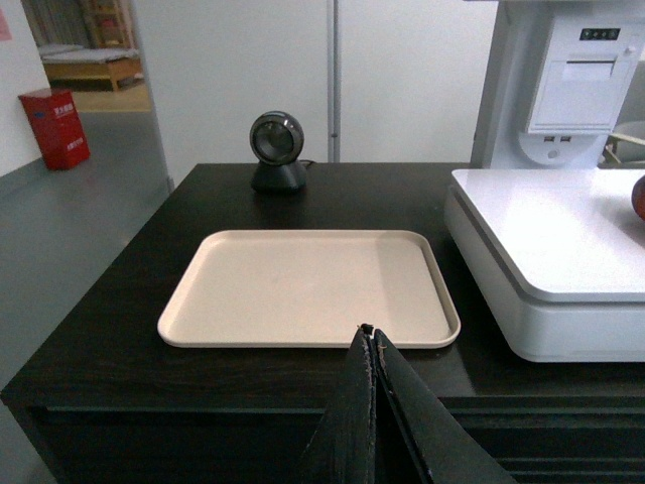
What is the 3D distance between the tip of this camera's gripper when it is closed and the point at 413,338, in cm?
31.1

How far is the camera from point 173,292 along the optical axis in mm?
443

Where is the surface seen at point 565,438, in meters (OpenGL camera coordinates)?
(0.207, -0.167, -0.354)

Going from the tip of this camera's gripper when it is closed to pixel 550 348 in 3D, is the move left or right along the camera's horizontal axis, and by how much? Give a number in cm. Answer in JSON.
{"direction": "right", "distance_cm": 17.6}

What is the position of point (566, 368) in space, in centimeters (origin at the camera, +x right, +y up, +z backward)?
(21.1, -10.7, -36.0)

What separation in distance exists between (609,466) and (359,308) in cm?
27.3

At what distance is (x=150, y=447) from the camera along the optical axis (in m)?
0.383

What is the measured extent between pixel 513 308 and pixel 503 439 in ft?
0.389

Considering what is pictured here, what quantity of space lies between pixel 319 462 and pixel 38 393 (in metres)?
0.398

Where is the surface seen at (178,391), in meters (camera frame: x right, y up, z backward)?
(-0.133, -0.123, -0.350)

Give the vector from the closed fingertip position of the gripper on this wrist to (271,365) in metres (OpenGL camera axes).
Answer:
(-0.064, -0.084, -0.274)

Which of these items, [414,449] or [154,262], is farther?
[154,262]

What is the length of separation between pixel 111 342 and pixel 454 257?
1.327ft

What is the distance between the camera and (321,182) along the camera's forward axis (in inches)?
29.73

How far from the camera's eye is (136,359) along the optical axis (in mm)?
380

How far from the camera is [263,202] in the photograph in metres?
0.679

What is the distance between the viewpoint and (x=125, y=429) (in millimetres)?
370

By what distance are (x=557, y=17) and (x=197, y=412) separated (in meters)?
0.604

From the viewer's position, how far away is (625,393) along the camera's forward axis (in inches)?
13.32

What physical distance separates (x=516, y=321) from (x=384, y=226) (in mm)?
281

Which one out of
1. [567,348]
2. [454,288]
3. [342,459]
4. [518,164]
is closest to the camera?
[342,459]

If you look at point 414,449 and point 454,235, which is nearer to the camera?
point 414,449

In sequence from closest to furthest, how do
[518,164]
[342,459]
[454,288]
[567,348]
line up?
[342,459] → [567,348] → [454,288] → [518,164]

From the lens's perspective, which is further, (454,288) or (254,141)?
(254,141)

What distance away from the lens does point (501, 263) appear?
380mm

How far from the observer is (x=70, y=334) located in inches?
16.09

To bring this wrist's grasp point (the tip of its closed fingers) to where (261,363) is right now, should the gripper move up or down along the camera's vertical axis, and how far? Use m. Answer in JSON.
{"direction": "down", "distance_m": 0.083}
